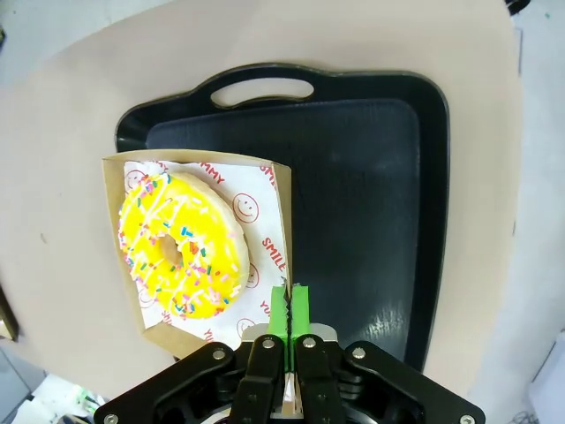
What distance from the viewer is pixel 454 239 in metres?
0.262

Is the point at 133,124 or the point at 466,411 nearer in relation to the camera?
the point at 466,411

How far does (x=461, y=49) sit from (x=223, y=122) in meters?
0.209

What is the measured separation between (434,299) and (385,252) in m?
0.062

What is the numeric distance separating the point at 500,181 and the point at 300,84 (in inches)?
7.50

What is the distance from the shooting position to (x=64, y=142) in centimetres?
30.4

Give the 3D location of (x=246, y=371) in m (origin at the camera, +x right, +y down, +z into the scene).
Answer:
(-0.012, 0.045, 0.087)

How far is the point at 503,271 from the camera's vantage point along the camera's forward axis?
26.3 centimetres

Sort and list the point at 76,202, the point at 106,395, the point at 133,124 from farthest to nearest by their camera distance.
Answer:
the point at 106,395 → the point at 76,202 → the point at 133,124

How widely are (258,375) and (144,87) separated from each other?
279mm

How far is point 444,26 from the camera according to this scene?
0.202 metres

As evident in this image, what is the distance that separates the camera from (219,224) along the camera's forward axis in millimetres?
151

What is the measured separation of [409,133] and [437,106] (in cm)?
3.6

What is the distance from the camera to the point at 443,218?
0.761ft

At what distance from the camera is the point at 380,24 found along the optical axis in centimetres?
21.3

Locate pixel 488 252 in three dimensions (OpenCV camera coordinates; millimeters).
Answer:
(190, 31, 259)

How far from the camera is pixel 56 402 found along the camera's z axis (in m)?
0.637

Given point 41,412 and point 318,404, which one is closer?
point 318,404

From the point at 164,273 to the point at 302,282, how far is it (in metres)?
0.159

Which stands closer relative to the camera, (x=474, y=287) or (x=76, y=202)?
(x=474, y=287)

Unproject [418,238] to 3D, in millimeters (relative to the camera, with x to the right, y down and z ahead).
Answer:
(115, 17, 263)

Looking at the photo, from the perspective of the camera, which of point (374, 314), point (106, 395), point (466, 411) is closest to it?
point (466, 411)

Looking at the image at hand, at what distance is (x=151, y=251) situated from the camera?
167mm
